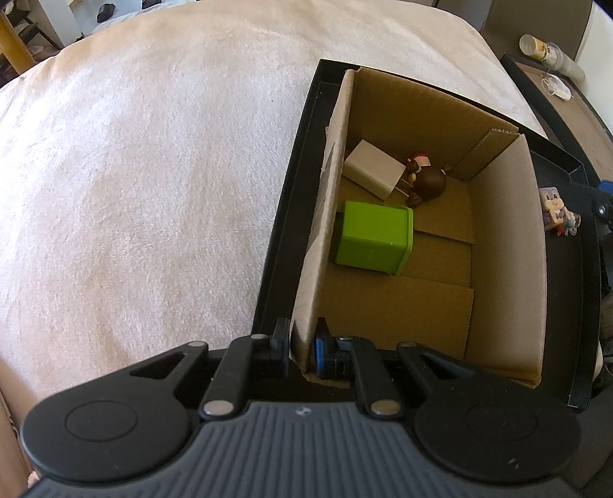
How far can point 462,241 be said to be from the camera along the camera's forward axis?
0.753 feet

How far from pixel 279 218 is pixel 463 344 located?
0.184 m

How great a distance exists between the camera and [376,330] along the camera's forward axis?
20.5cm

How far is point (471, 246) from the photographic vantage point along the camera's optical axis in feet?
0.758

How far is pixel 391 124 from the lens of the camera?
207 millimetres

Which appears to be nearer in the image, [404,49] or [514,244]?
[514,244]

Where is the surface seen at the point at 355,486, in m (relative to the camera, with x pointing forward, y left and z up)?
(0.037, -0.009, -0.040)

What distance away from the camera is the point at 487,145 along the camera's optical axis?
0.190m

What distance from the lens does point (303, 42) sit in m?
0.308

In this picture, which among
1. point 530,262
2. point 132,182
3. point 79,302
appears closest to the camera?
point 530,262

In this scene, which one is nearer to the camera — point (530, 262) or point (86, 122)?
point (530, 262)

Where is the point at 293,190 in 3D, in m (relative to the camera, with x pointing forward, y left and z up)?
(0.236, 0.007, 0.055)

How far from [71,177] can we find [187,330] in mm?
229

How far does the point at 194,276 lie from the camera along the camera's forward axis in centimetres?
21.8

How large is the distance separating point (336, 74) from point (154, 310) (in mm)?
302

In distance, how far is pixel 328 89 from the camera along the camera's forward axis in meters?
0.283

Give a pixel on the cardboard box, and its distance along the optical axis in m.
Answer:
[505,245], 0.180 m

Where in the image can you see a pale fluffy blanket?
[134,172]

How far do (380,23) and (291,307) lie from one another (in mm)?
447
